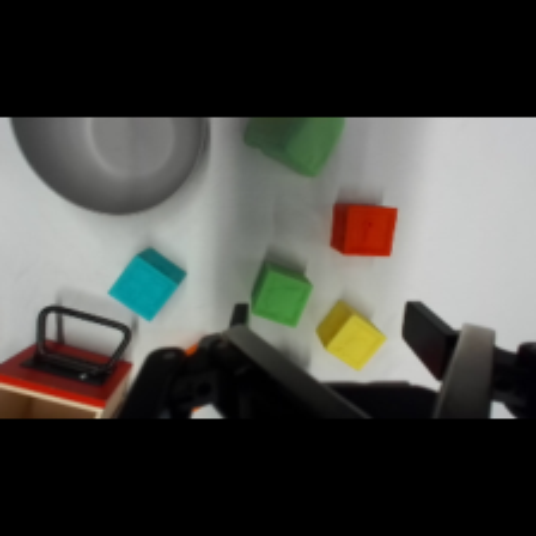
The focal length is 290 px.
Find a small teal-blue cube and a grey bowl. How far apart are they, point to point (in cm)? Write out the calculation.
Small teal-blue cube: at (147, 283), depth ≈ 32.1 cm
Grey bowl: at (113, 161), depth ≈ 33.4 cm
Difference in the image plane ≈ 14.7 cm
Depth difference = 33.4 - 32.1 = 1.3 cm
Total distance = sqrt(difference in the image plane^2 + depth difference^2) = sqrt(14.7^2 + 1.3^2) = 14.8 cm
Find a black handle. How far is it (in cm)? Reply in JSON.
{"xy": [75, 340], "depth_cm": 38.1}
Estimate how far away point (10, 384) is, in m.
0.31
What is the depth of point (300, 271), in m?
0.39
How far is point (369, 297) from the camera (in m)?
0.40
